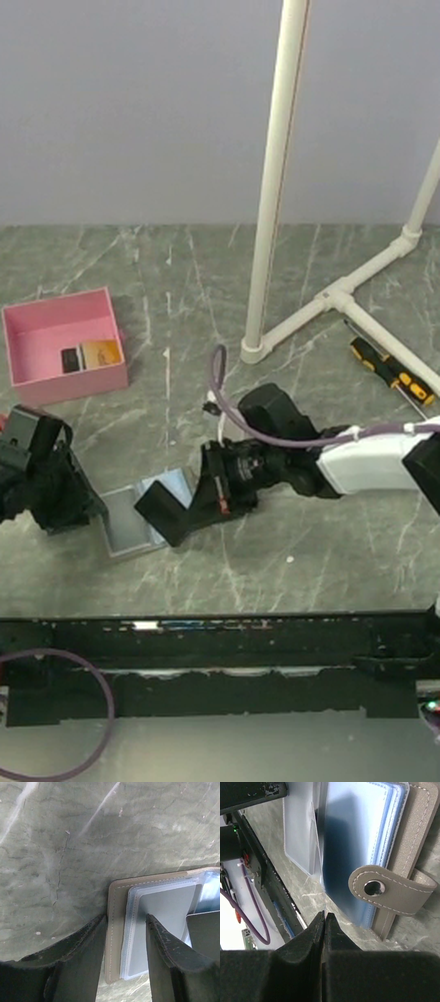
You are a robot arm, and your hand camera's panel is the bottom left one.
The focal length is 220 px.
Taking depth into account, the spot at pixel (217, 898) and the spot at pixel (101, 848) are eleven centimetres apart.
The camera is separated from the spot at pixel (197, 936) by eighteen centimetres.
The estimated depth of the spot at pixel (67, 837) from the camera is eleven centimetres.
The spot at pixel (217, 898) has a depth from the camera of seventeen centimetres.
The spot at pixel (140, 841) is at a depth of thirteen centimetres.
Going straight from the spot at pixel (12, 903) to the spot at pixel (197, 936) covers fourteen centimetres.
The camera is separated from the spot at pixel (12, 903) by twelve centimetres.
